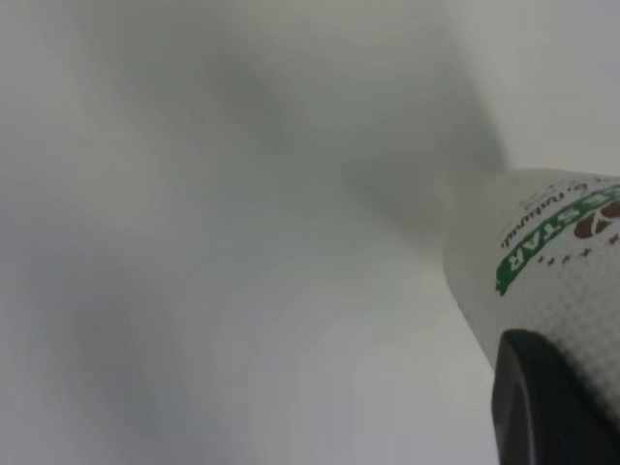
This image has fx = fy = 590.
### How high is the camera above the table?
0.247 m

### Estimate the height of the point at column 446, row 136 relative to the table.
0.000 m

